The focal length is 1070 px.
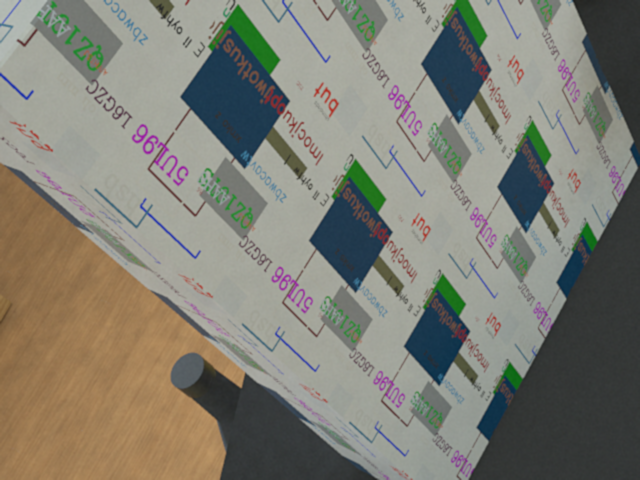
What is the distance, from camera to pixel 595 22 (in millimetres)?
591

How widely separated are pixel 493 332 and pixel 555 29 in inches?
5.14

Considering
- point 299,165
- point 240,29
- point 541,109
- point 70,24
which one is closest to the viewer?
point 70,24

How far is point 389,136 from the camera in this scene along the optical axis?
14.93 inches

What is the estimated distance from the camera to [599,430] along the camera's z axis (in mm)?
460

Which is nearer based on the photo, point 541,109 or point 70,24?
point 70,24

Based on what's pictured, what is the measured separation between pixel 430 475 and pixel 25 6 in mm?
269

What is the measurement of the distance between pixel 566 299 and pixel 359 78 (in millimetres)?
195

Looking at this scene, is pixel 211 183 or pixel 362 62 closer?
pixel 211 183

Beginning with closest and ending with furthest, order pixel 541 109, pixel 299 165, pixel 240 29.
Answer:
pixel 240 29 < pixel 299 165 < pixel 541 109

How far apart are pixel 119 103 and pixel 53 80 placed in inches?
0.87

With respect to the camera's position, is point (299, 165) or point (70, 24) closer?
point (70, 24)

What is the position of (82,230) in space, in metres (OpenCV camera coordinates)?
(-0.079, -0.003, 0.356)

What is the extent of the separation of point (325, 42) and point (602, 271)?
22.0 centimetres

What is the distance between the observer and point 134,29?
28.9 centimetres

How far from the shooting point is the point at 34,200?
2756 millimetres

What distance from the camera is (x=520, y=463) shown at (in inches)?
18.48

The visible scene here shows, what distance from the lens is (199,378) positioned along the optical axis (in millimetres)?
795

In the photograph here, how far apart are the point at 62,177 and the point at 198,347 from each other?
6.277 ft

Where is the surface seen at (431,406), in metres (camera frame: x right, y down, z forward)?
(0.046, 0.069, 0.441)

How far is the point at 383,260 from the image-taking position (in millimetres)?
394

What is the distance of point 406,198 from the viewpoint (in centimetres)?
39.5

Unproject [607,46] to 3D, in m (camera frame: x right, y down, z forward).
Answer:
(0.155, -0.105, 0.577)
